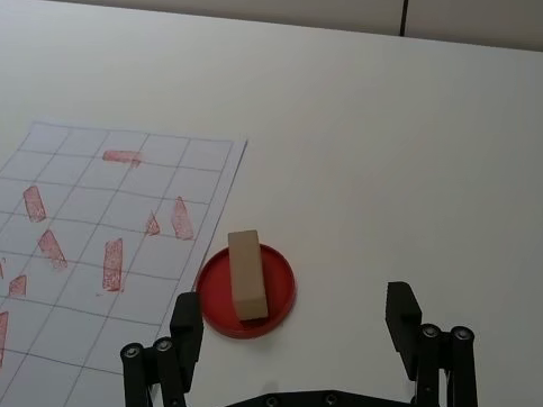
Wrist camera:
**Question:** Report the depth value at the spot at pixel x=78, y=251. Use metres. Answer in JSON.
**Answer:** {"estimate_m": 0.327}

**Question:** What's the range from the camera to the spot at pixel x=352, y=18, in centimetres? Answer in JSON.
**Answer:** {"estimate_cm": 43.7}

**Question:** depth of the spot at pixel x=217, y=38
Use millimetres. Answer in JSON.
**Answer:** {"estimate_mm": 455}

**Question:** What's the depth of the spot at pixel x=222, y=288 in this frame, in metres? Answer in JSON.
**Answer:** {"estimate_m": 0.293}

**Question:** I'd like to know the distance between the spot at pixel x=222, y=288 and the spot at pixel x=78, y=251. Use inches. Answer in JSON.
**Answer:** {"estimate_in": 4.6}

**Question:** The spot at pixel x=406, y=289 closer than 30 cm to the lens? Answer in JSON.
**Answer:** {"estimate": true}

